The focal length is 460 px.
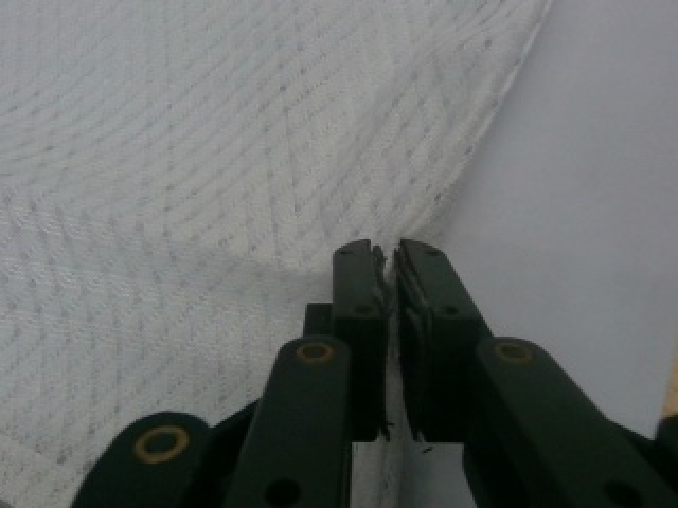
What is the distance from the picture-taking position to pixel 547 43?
0.130m

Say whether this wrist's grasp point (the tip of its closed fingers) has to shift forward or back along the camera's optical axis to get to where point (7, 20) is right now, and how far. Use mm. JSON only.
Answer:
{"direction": "forward", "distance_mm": 26}

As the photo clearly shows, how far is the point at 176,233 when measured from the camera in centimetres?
10.4

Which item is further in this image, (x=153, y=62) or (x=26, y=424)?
(x=153, y=62)

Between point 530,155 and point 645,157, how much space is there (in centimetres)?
3.1

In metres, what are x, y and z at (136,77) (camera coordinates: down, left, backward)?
(-0.050, 0.057, -0.131)

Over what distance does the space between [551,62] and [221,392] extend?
123mm

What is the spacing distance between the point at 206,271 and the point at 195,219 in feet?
0.042

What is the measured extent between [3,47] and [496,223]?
0.151 metres

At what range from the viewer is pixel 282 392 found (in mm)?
61

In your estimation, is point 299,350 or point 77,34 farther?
point 77,34

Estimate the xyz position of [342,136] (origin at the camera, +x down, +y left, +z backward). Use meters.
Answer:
(-0.028, -0.001, -0.110)

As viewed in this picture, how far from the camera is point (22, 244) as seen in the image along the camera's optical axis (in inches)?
4.12

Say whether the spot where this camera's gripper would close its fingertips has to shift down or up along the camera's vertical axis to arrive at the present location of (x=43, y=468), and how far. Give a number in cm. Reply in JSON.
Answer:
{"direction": "down", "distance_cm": 3.6}

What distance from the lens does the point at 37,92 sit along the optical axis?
0.133 metres

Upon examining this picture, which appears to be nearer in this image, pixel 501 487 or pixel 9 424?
pixel 501 487

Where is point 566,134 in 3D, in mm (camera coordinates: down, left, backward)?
(-33, -62, -125)

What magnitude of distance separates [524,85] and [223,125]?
0.272ft

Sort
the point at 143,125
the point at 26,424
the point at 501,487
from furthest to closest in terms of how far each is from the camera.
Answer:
the point at 143,125
the point at 26,424
the point at 501,487

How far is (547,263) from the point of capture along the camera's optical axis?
0.387ft

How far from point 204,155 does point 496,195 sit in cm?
7.6

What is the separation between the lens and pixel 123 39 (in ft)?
0.437

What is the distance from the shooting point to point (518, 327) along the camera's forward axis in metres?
0.115

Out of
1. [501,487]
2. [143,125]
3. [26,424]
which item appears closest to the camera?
[501,487]

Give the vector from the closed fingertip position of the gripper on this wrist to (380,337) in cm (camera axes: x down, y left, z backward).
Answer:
(0.5, 0.4, 3.6)

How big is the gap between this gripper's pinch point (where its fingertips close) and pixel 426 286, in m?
0.032

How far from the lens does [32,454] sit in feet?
0.312
